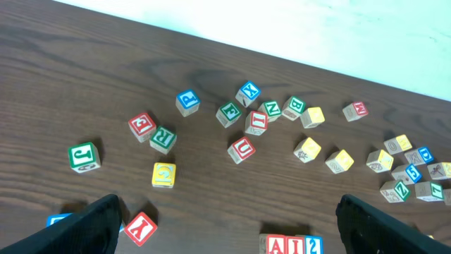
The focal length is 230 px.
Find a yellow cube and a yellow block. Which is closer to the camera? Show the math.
Yellow cube: at (163, 177), depth ≈ 32.0 cm
Yellow block: at (311, 147), depth ≈ 40.1 cm
Comparison: 32.0 < 40.1
Answer: yellow cube
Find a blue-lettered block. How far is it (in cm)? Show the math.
Position in the image: (248, 94)
Opposite edges: (241, 87), (253, 100)
Span in pixels = √((253 − 241)² + (100 − 87)²) = 18 px
Actual span ≈ 3.2 cm
Distance = focal length × actual span ÷ span in pixels = 230 × 3.2 ÷ 18 = 40.9 cm
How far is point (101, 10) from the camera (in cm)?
43.0
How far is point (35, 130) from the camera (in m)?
0.328
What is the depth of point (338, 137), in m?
0.462
